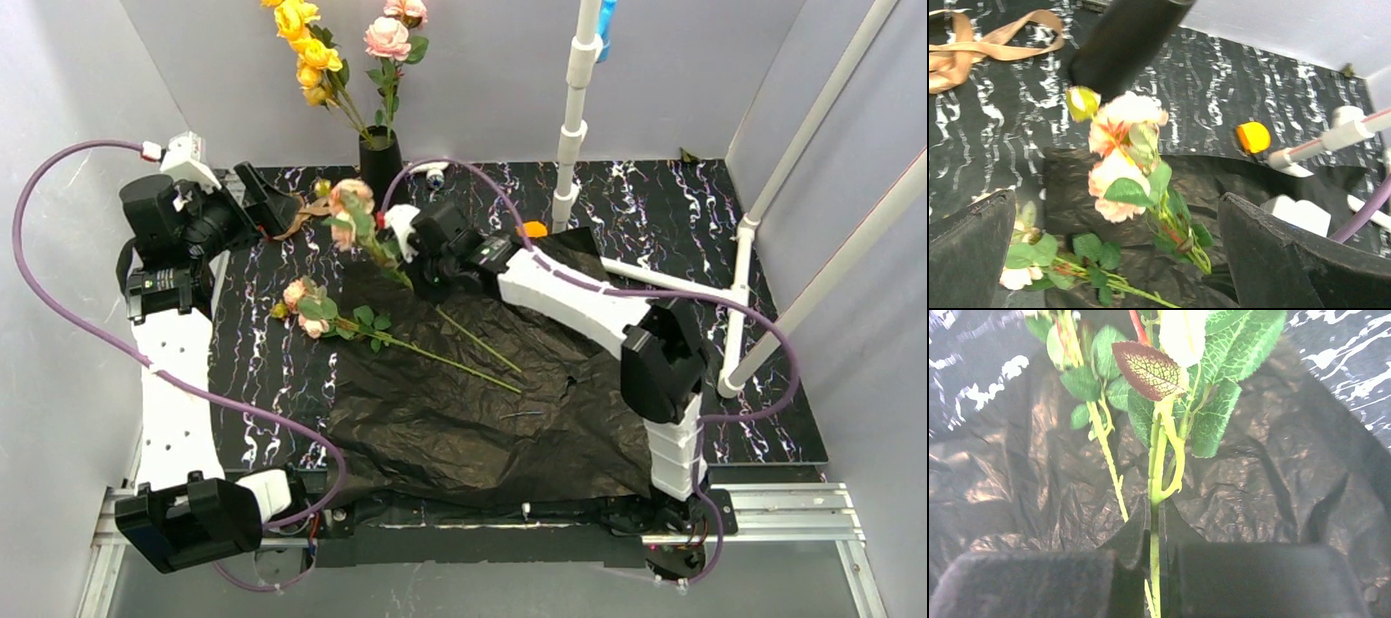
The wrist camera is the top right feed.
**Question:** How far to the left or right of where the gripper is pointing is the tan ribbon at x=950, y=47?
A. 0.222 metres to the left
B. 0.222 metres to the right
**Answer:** A.

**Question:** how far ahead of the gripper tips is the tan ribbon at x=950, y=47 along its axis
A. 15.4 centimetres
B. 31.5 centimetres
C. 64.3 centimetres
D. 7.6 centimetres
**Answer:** B.

